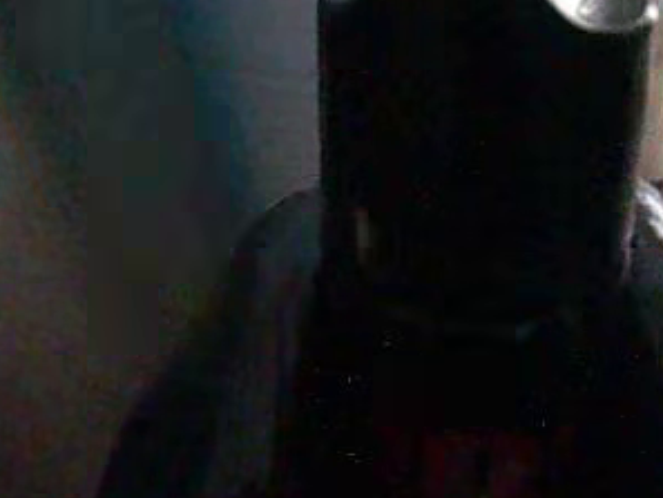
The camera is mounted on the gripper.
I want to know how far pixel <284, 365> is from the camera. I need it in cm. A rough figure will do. It's about 7 centimetres away.
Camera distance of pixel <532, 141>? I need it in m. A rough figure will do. Roughly 0.06 metres from the viewpoint.
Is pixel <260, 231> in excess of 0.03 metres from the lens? yes
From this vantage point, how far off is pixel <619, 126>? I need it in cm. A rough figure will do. 6 centimetres, roughly.
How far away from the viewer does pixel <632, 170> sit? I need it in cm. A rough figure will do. I'd estimate 6 centimetres.
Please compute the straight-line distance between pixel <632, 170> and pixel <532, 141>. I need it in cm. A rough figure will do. It comes to 1 centimetre.
